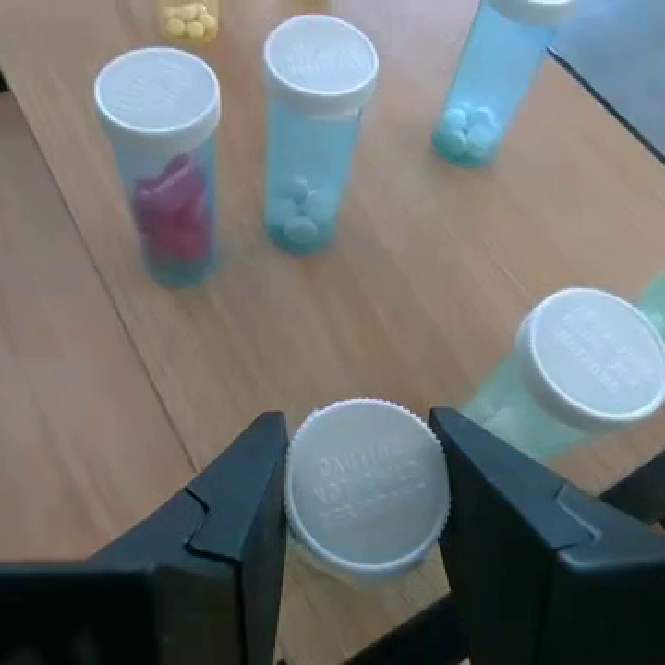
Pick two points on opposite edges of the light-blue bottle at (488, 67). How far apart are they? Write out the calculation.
Actual size ≈ 2.3 cm
Opposite edges: (462, 53), (527, 88)
Size in the image = √((527 − 462)² + (88 − 53)²) = 74 px
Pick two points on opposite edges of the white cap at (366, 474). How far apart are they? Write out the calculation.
Actual size ≈ 2.7 cm
Opposite edges: (366, 399), (366, 580)
Size in the image = 580 − 399 = 181 px
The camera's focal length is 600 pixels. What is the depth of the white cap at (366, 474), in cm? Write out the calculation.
Distance from the camera = focal length × actual size / size in the image = 600 × 2.7 / 181 = 9.0 cm
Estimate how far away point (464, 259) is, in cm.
18.6
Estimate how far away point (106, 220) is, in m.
0.18
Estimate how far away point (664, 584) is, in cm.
4.6
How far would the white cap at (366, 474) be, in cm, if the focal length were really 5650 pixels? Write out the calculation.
Distance from the camera = focal length × actual size / size in the image = 5650 × 2.7 / 181 = 84.3 cm
